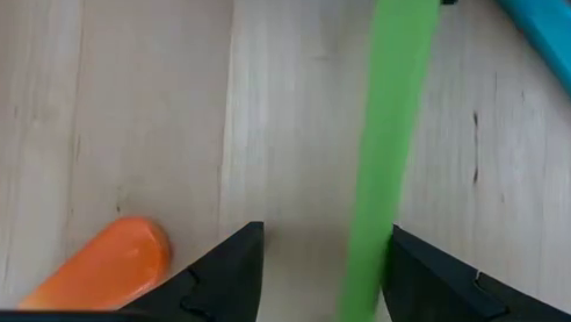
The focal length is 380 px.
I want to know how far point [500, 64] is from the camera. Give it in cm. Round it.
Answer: 10 cm
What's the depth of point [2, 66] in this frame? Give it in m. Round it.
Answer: 0.11 m
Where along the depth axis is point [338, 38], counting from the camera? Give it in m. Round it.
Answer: 0.11 m
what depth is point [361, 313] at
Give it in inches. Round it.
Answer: 4 in
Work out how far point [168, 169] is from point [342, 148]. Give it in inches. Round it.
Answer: 2 in
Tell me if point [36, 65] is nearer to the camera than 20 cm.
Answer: yes
